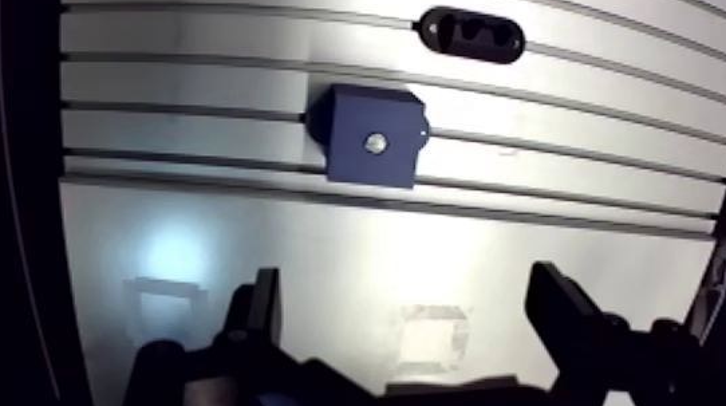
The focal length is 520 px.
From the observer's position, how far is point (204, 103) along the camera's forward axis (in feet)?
1.532

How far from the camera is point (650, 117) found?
51.2cm

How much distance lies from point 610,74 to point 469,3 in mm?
172

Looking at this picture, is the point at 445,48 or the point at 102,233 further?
the point at 102,233

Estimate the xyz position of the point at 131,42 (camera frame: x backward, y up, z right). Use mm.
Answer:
(-436, 155, -216)

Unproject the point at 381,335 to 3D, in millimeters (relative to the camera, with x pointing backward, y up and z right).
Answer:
(-567, -149, 22)

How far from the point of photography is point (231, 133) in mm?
480

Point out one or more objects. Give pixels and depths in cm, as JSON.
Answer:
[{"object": "shiny dot atop blue block", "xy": [354, 162], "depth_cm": 42.9}]

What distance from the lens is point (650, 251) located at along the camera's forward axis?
0.558 m

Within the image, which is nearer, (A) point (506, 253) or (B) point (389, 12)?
(B) point (389, 12)

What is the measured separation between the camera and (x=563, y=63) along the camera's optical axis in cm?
48.2

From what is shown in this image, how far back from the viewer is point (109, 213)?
0.484 metres

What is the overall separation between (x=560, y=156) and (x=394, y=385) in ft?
1.078

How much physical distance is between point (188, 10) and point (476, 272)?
1.305 ft

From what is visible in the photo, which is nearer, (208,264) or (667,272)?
(208,264)

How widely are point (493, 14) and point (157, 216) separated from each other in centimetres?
38.8

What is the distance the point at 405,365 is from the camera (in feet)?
1.923

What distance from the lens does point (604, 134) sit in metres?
0.513
